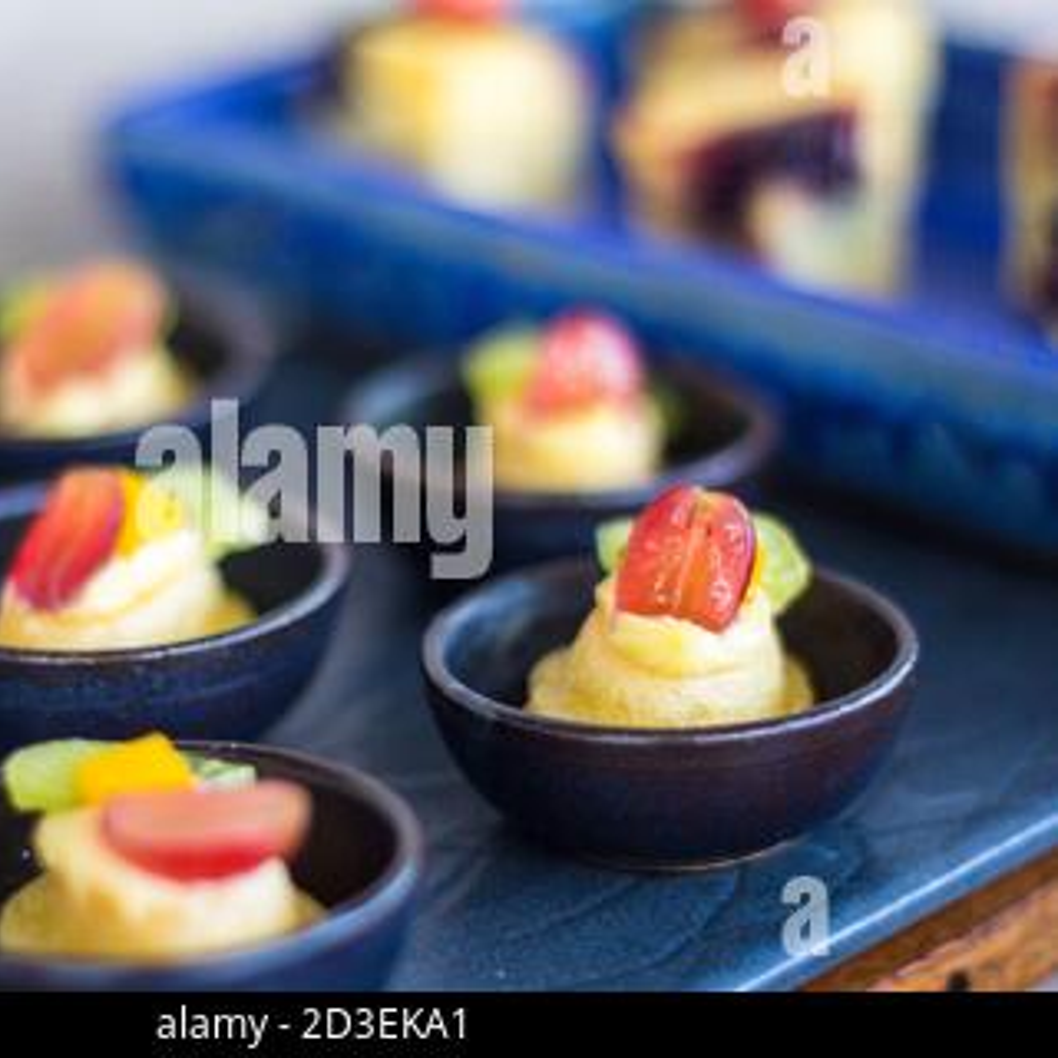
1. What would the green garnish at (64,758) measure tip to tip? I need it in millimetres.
36 mm.
